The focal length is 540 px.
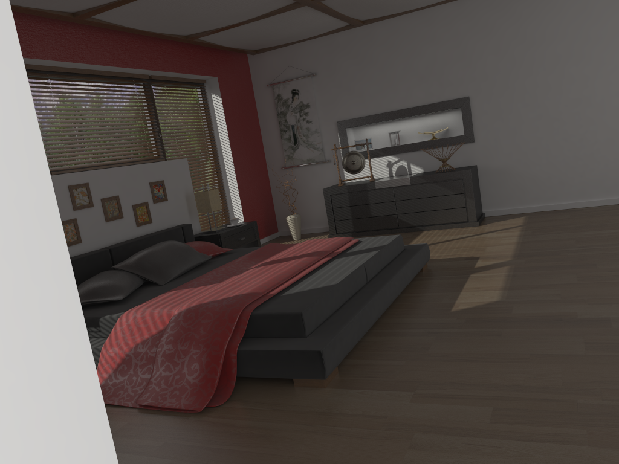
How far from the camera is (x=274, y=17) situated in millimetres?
5114

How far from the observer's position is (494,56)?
5787mm

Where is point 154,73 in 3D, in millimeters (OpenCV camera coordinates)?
(-1585, -1622, 5479)

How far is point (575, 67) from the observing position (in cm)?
549

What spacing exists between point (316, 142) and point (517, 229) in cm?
277

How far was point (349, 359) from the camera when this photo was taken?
106 inches

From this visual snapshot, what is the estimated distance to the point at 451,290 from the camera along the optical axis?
357 centimetres

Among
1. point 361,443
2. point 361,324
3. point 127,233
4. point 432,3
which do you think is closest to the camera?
point 361,443

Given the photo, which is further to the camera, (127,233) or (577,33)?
(577,33)

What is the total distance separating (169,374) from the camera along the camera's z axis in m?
2.61

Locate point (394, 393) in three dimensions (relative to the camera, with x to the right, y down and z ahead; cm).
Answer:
(36, 68, 226)

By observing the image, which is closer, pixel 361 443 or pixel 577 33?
pixel 361 443

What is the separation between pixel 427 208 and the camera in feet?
19.2

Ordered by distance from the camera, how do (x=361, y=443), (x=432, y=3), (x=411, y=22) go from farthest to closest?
(x=411, y=22) > (x=432, y=3) > (x=361, y=443)

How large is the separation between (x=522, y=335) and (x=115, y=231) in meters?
3.37

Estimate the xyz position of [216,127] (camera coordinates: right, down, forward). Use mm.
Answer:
(-1129, -1261, 6482)

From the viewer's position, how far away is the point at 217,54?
6385 mm

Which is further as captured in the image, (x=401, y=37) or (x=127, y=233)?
(x=401, y=37)

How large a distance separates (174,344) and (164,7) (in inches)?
110

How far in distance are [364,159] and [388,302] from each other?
3.31 meters

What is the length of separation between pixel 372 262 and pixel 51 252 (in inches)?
132

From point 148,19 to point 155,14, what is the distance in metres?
0.14

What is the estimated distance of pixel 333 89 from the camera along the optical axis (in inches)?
260
